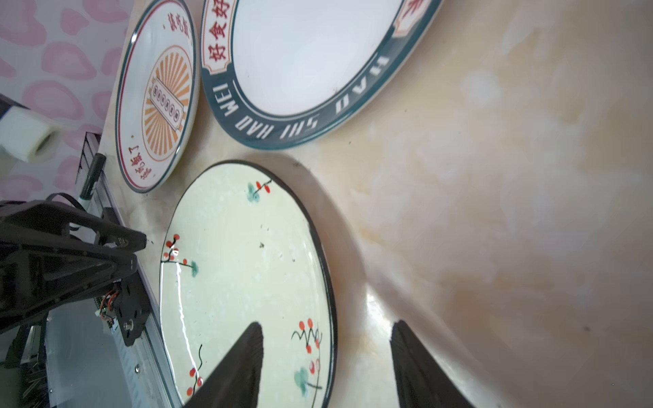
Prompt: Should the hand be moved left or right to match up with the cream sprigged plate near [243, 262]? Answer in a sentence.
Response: In the photo, the cream sprigged plate near [243, 262] is found to the left of the gripper.

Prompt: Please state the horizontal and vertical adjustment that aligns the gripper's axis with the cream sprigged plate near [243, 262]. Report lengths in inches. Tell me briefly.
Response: You'd move 2.4 inches left and 1.1 inches down.

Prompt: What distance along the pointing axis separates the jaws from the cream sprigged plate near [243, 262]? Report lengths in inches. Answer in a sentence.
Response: Measured along the approach axis, the fingertips are short of the cream sprigged plate near [243, 262] by 3.1 inches.

